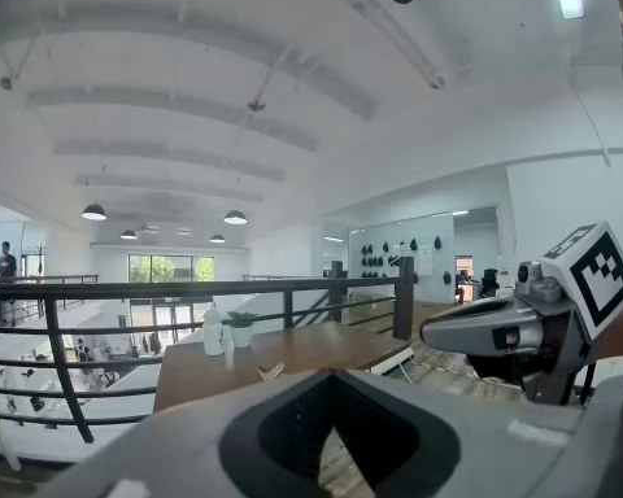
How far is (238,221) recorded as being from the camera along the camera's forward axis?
4334 millimetres

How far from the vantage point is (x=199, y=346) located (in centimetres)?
77.4

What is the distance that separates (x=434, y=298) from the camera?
3.41m

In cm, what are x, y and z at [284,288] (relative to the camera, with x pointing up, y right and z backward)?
(-26.0, -17.9, -127.7)

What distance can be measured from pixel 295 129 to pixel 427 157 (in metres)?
2.36

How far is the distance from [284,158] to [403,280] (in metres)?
3.54

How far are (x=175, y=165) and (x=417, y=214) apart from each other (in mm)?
5458

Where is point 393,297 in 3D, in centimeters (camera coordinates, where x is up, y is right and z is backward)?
(-53.9, 92.4, -203.1)

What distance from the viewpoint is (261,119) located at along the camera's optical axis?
3.14 metres

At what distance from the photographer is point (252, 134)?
11.253ft

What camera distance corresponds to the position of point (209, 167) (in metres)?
4.19

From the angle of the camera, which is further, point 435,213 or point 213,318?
point 435,213

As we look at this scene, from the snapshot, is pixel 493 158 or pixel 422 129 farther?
pixel 422 129

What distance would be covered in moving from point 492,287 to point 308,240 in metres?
4.71

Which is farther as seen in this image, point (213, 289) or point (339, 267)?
point (339, 267)

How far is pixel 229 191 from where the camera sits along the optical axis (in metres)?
5.12

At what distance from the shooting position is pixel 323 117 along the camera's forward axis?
3.02 m
